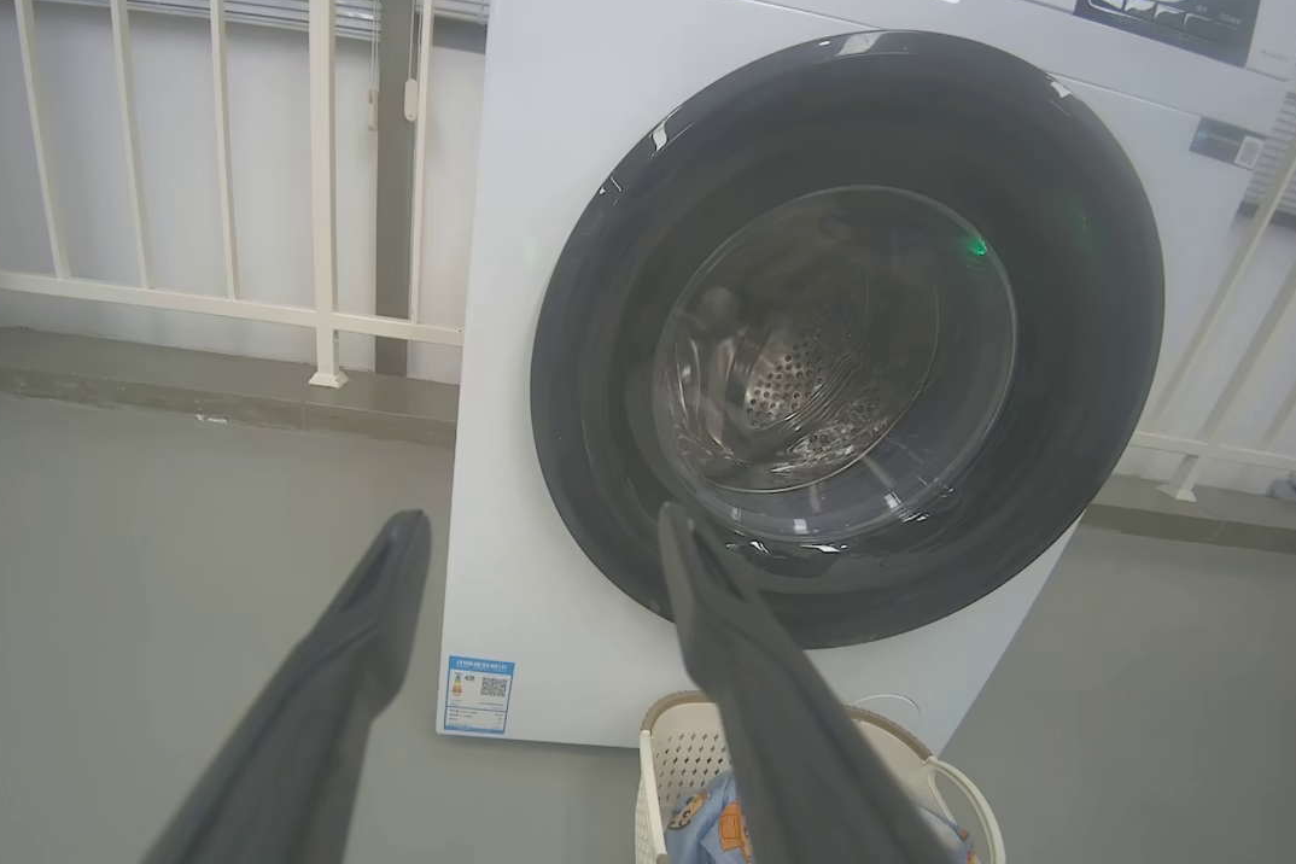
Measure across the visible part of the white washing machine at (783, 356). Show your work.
True size: about 54.2 cm
Opposite edges: (466, 332), (1149, 385)
Apparent size = sqrt((1149 - 466)^2 + (385 - 332)^2) = 685 px
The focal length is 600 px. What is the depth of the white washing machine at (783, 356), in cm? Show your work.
Depth = focal length * true size / apparent size = 600 * 54.2 / 685 = 47.5 cm
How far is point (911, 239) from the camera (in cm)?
46.2
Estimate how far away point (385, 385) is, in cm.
147.1
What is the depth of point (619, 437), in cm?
49.7
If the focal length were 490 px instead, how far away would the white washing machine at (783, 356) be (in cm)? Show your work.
Depth = focal length * true size / apparent size = 490 * 54.2 / 685 = 38.8 cm
